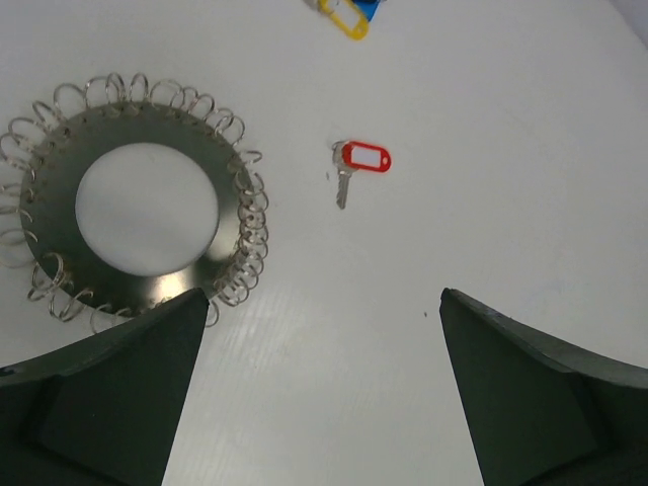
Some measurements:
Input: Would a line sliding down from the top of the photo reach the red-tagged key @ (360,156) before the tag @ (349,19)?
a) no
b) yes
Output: a
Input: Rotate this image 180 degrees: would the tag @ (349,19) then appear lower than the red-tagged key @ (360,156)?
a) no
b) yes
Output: b
